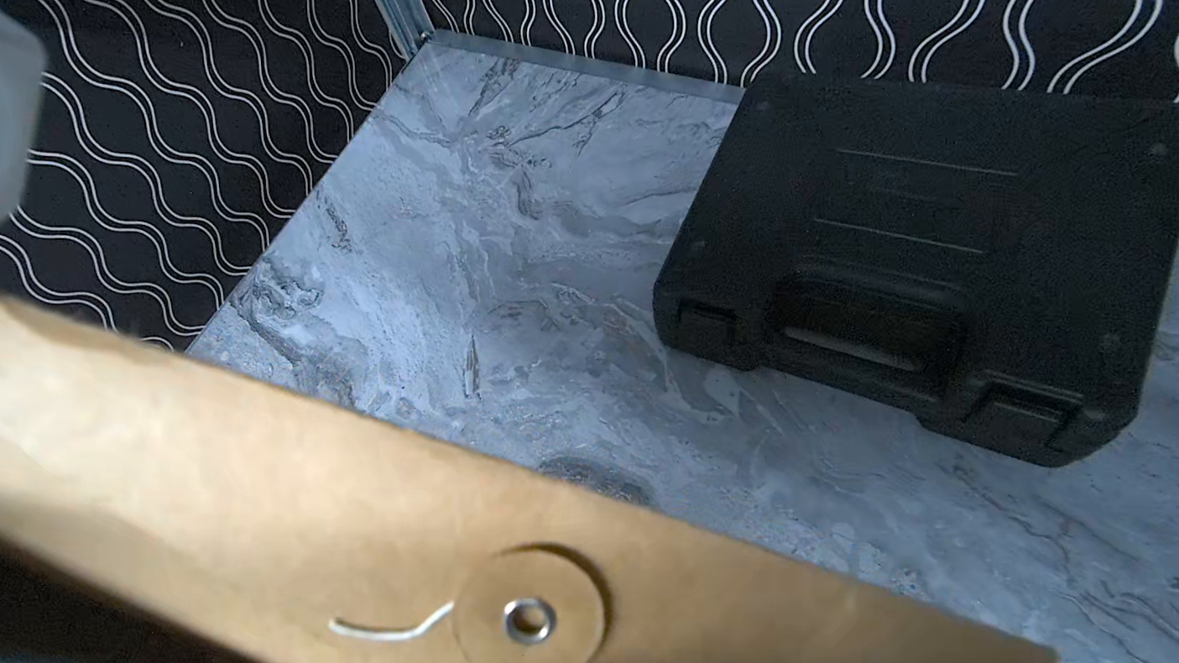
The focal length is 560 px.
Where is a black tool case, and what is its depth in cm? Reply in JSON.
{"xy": [931, 255], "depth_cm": 30.8}
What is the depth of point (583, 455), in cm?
39.5
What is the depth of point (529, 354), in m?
0.441
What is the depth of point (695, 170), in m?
0.458
